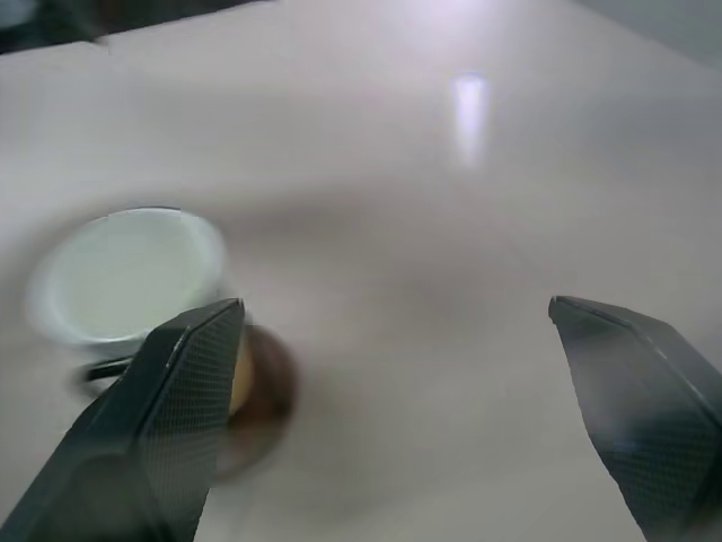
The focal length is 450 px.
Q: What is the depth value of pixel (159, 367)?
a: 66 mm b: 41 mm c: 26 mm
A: a
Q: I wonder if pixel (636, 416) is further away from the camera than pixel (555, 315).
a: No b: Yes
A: a
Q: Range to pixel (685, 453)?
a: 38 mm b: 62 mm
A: b
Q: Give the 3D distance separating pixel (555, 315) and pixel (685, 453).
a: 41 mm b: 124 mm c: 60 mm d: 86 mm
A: a
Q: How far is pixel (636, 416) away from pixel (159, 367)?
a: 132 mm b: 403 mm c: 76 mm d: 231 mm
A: c
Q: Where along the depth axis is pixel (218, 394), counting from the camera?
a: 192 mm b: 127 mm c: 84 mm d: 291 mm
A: c
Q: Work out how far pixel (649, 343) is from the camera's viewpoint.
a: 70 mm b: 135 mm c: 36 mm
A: a
